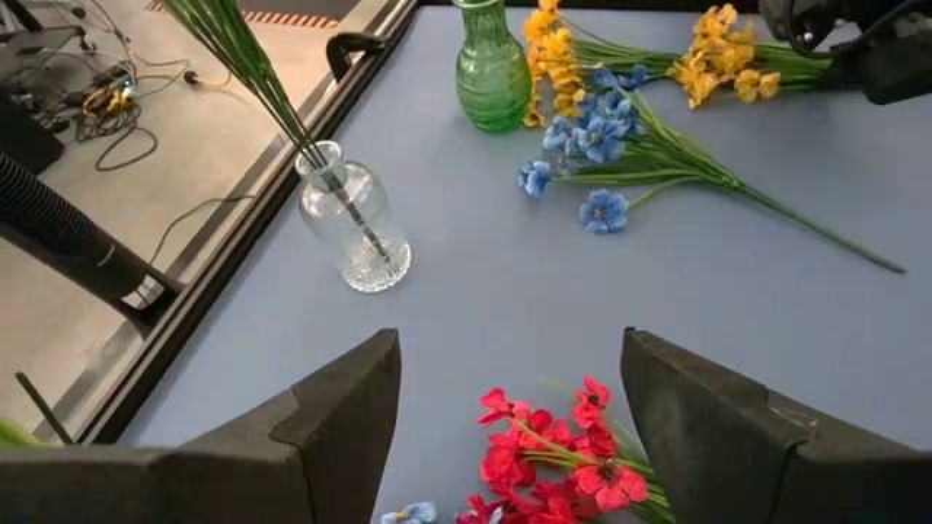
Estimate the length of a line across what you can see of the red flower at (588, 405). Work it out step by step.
Real size ≈ 2.9 cm
Endpoints: (579, 425), (599, 383)
Size in pixels = √((599 − 579)² + (425 − 383)²) = 47 px
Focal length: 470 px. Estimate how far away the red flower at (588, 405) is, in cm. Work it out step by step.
Distance from the camera = focal length × real size ÷ size in pixels = 470 × 2.9 ÷ 47 = 29.0 cm
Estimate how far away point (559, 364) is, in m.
0.341
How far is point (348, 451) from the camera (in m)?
0.072
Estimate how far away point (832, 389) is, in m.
0.300
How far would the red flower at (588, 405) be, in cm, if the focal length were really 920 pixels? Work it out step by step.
Distance from the camera = focal length × real size ÷ size in pixels = 920 × 2.9 ÷ 47 = 56.8 cm
